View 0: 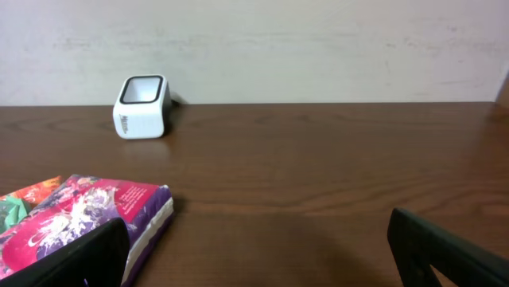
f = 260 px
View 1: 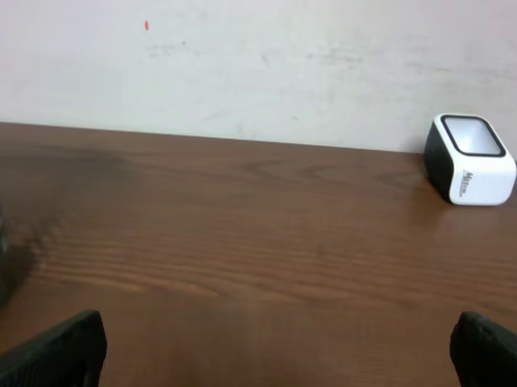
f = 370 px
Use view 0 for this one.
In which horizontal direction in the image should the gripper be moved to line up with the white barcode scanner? Left
